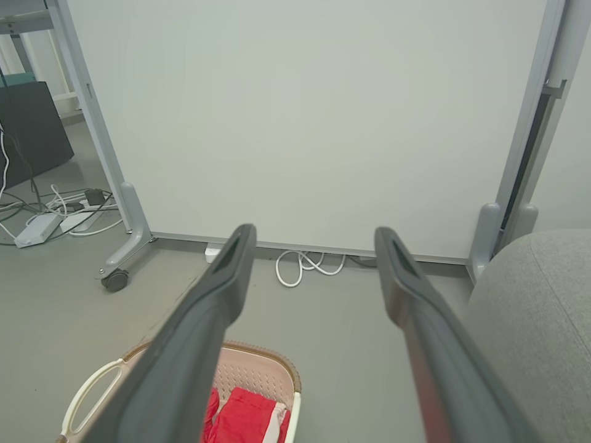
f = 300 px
In the depth comparison of the spot at (235, 260) and the spot at (242, 165), the closer one is the spot at (235, 260).
Between the spot at (418, 40) and the spot at (545, 387), the nearer to the camera turns out to be the spot at (545, 387).
The z-distance from the camera to the spot at (193, 229) is 92 cm.
Looking through the camera, the spot at (167, 88) is about 71 cm away.
The camera depth at the spot at (239, 67) is 64 cm.
Going straight from the spot at (235, 260) to the spot at (239, 67) covers 65 cm.
